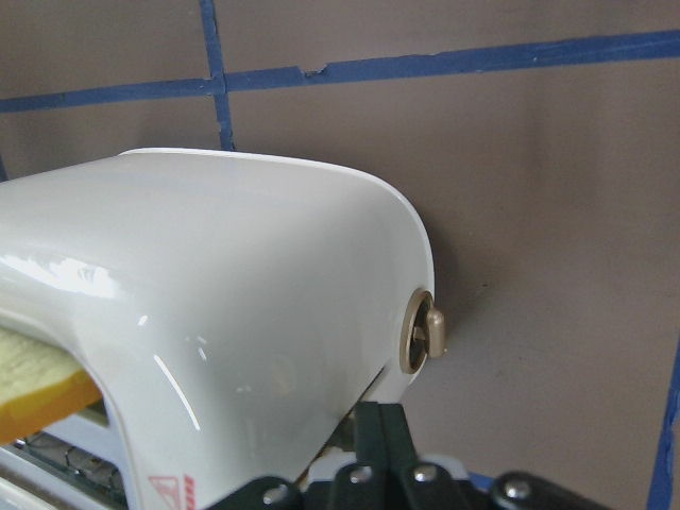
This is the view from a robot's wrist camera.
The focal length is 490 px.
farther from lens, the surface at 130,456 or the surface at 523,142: surface at 523,142
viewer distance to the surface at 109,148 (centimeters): 33.9
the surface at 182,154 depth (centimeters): 28.1
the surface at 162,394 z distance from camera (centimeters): 13.1
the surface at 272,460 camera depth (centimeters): 14.3
